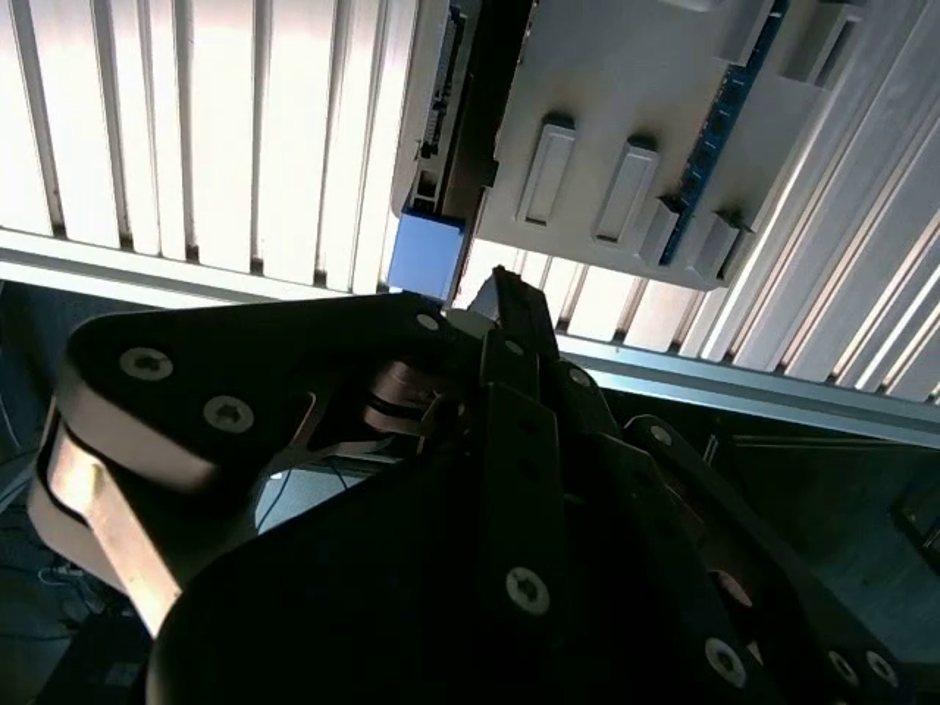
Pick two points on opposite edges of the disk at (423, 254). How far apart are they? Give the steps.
Real size: about 2.1 cm
Edge pixels: (393, 247), (458, 262)
Size in pixels = sqrt((458 - 393)^2 + (262 - 247)^2) = 67 px
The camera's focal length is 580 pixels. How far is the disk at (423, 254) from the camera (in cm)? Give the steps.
Distance from the camera = focal length * real size / size in pixels = 580 * 2.1 / 67 = 18.2 cm
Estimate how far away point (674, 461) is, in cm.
11.2
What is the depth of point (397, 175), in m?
0.327
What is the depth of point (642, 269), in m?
0.352
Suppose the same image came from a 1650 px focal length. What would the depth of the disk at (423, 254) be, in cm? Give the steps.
Distance from the camera = focal length * real size / size in pixels = 1650 * 2.1 / 67 = 51.7 cm
